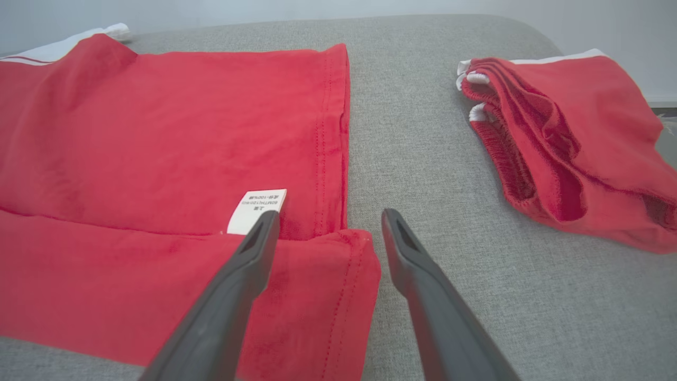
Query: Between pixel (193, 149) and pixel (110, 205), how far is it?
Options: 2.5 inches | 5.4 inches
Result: 2.5 inches
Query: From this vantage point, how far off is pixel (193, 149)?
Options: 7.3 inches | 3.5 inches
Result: 7.3 inches
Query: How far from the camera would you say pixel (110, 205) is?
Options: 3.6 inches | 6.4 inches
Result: 6.4 inches
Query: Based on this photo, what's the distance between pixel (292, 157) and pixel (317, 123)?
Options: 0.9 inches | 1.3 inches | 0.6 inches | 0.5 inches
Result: 1.3 inches
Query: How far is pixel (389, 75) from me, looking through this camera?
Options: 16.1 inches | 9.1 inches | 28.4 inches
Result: 9.1 inches
